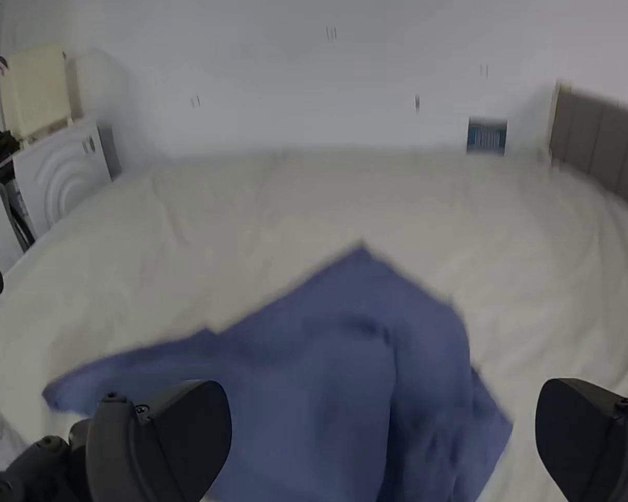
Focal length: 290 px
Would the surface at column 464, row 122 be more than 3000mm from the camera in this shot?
no
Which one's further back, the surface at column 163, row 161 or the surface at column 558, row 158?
the surface at column 163, row 161
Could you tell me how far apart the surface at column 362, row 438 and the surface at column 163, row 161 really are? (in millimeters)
roughly 1567mm
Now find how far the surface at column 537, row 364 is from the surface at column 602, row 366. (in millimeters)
roughly 105mm
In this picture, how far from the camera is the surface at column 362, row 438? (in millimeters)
roughly 264mm
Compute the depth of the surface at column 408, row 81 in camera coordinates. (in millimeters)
roughly 987mm
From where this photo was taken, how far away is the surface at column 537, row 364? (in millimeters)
roughly 283mm
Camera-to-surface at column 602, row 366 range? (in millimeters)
roughly 238mm
